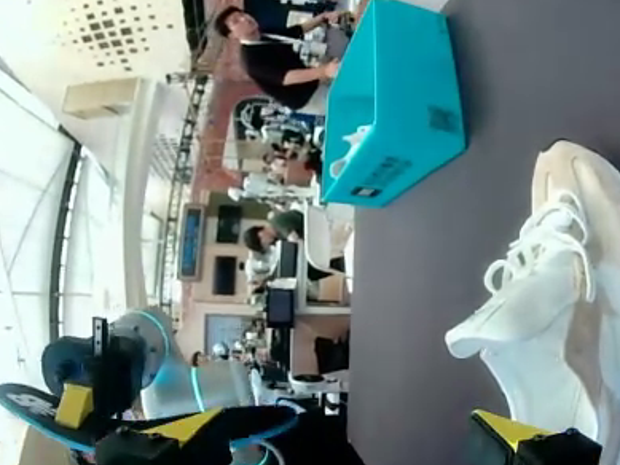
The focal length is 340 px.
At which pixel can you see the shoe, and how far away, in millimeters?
(579, 301), 139 millimeters

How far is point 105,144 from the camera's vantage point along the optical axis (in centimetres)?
681.5

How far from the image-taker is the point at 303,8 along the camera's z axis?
590.8 centimetres

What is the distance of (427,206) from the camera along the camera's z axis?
0.55m

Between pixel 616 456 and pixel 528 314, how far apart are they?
0.464 ft

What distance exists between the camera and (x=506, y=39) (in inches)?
13.32

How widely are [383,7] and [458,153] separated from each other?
0.951 ft

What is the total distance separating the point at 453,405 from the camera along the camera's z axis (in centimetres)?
39.4

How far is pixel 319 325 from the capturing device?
2.52 m

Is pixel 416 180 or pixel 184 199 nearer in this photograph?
pixel 416 180

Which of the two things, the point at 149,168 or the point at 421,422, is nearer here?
the point at 421,422

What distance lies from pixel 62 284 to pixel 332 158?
8.39m

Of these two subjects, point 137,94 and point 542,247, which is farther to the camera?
point 137,94

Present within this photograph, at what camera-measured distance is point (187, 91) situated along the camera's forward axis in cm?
693.5

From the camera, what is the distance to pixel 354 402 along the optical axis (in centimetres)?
84.2

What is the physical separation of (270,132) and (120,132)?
159.28 inches

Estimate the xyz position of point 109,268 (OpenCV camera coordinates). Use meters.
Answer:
(-4.674, 0.607, 6.764)

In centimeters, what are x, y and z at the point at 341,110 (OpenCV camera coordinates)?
(7.4, -31.6, 82.1)
